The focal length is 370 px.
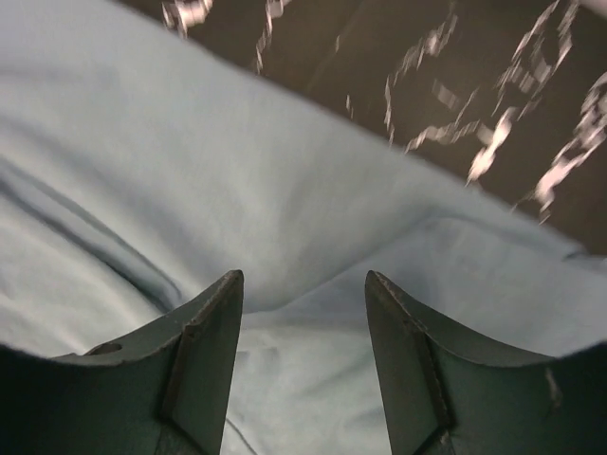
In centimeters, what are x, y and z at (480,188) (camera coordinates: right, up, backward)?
(8.6, 2.2, -18.3)

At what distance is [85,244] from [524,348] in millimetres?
241

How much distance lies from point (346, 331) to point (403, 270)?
0.043 m

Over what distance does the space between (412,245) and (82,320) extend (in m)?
0.188

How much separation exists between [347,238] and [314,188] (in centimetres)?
3.1

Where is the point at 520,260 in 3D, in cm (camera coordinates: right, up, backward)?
(10.5, -1.4, -18.2)

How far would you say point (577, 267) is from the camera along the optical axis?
0.179 metres

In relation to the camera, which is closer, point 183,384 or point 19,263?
point 183,384

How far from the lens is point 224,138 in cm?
19.7

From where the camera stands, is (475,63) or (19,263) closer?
(475,63)

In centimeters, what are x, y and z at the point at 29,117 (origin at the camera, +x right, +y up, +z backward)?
(-15.9, 6.6, -21.0)

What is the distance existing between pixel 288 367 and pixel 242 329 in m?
0.032

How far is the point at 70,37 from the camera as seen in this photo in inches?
8.08

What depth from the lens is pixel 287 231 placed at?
19.5 cm

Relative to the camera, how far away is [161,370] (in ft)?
0.221

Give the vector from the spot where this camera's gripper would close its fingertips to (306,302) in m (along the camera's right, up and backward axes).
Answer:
(0.001, -0.018, -0.047)

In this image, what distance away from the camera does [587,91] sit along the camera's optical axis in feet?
0.576

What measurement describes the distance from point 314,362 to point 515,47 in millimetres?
187

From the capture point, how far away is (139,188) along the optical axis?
20.4 centimetres

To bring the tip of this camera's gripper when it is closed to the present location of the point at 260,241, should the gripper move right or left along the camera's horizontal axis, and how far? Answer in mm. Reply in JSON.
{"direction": "left", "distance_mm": 23}

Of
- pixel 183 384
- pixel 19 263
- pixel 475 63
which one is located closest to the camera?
pixel 183 384

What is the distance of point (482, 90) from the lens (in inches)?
7.13

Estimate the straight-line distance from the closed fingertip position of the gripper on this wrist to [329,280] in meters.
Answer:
0.047

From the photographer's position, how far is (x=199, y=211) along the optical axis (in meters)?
0.201

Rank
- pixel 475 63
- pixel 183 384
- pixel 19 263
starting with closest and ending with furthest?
pixel 183 384 → pixel 475 63 → pixel 19 263

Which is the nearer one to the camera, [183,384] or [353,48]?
[183,384]

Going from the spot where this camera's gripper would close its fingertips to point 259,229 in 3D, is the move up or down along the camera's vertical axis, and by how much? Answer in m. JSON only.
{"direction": "up", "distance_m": 0.020}
